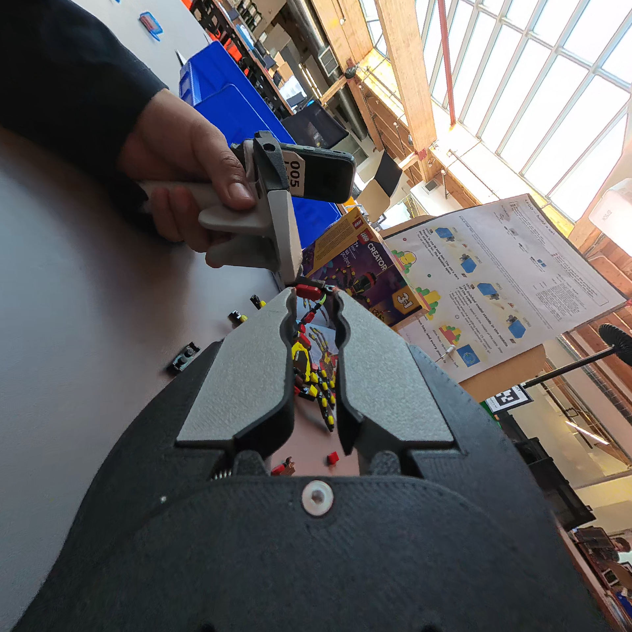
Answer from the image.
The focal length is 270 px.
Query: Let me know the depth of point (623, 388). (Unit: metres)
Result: 4.813
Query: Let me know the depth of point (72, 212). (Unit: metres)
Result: 0.170
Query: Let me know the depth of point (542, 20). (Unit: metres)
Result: 4.278
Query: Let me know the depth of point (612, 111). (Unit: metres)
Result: 4.208
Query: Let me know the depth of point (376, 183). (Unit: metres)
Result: 2.230
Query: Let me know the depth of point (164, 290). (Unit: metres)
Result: 0.196
